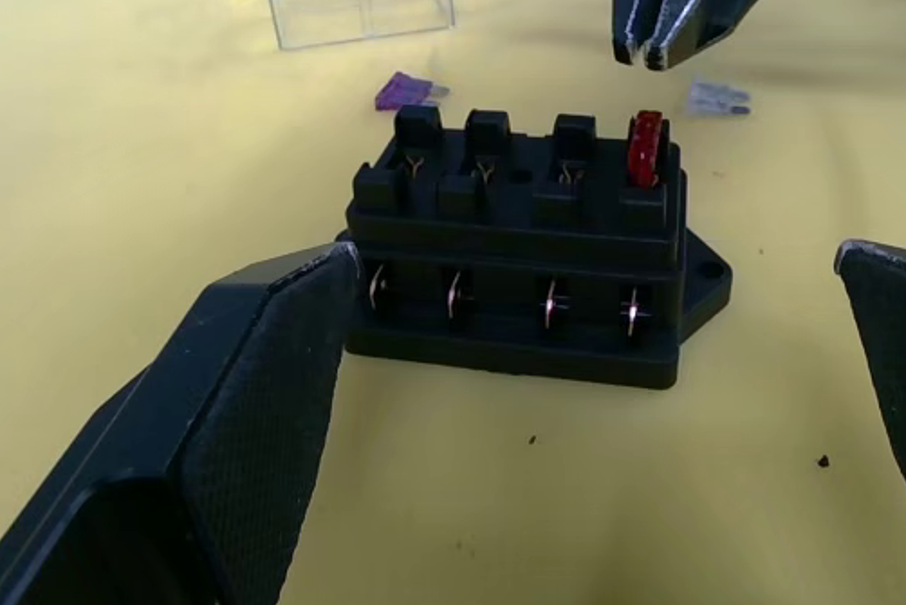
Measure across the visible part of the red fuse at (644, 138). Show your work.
True size ≈ 1.4 cm
Edges: (640, 187), (647, 111)
Apparent size = √((647 - 640)² + (187 - 111)²) = 76 px
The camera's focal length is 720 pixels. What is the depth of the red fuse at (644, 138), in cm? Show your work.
Distance from the camera = focal length × true size / apparent size = 720 × 1.4 / 76 = 13.3 cm
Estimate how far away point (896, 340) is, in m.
0.09
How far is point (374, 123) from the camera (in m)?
0.22
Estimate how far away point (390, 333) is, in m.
0.14
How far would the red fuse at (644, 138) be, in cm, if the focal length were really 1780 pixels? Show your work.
Distance from the camera = focal length × true size / apparent size = 1780 × 1.4 / 76 = 32.8 cm
